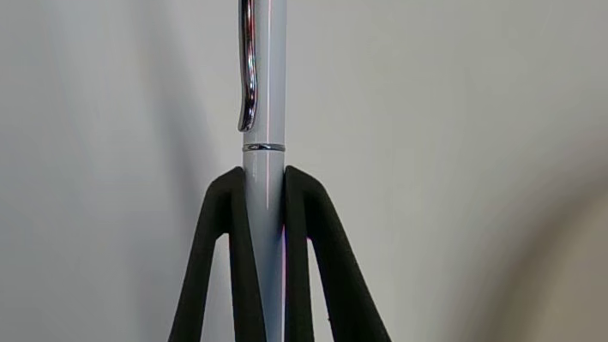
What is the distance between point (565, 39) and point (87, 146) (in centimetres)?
21.5

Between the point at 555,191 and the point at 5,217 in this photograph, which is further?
the point at 555,191

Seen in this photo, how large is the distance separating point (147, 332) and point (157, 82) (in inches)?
3.74

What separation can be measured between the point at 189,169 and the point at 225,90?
0.117ft

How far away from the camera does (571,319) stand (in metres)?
0.233

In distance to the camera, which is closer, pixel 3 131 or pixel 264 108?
pixel 264 108

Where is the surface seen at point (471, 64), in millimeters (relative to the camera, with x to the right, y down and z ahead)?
(70, -45, 258)

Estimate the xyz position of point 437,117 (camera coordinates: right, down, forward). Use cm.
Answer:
(5.4, -2.2, 24.6)

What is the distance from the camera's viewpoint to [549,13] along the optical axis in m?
0.277

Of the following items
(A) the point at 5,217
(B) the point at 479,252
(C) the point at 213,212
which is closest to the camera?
(C) the point at 213,212

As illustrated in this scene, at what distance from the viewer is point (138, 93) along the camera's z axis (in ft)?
0.685

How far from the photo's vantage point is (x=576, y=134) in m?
0.261

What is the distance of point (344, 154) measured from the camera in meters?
0.229

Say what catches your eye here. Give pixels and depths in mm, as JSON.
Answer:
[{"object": "pen", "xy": [265, 47], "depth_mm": 135}]

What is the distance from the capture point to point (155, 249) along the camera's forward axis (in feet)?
0.645

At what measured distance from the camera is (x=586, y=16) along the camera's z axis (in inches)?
11.12

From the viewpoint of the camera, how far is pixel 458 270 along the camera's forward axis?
0.228 metres

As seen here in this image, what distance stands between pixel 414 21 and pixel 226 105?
93 millimetres
